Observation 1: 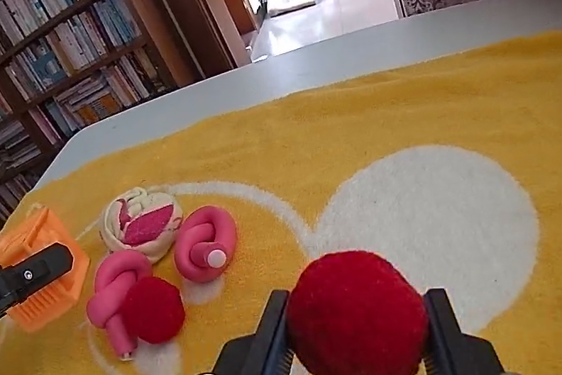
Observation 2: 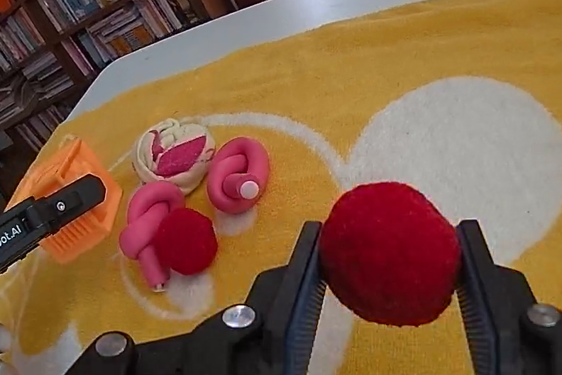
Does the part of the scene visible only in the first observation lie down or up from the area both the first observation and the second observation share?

up

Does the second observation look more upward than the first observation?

no

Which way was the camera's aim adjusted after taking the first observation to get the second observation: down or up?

down

